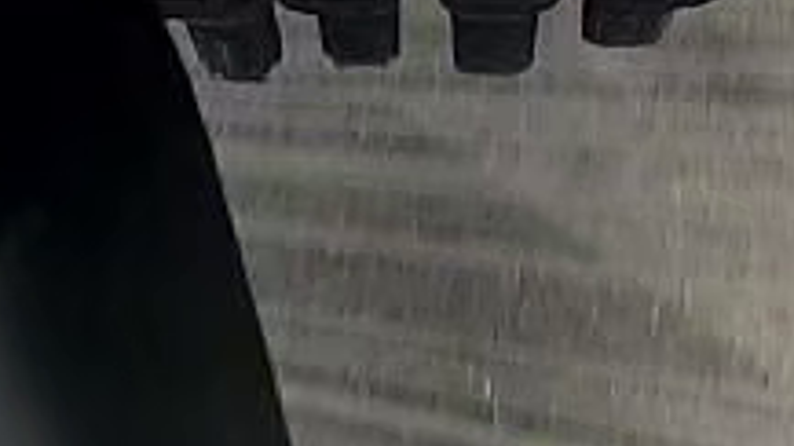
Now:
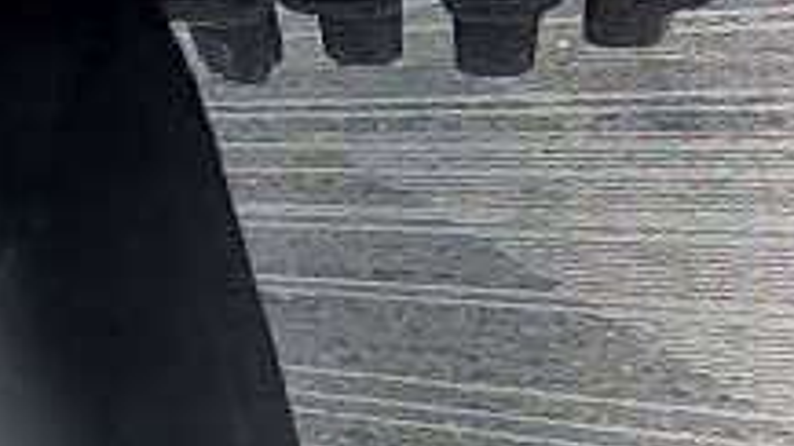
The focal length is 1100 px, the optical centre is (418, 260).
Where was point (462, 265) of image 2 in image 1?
[510, 231]
